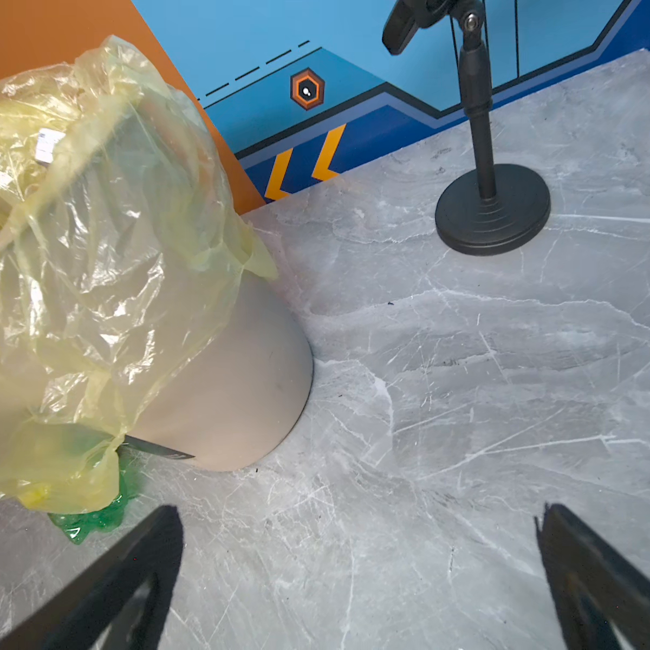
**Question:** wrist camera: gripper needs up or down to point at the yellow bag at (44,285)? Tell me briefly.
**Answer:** Up in the wrist-cam view.

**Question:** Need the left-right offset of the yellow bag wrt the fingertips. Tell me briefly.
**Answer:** Just about 119 millimeters to the left.

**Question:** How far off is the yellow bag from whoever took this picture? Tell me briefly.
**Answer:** It's roughly 141 millimeters from the lens.

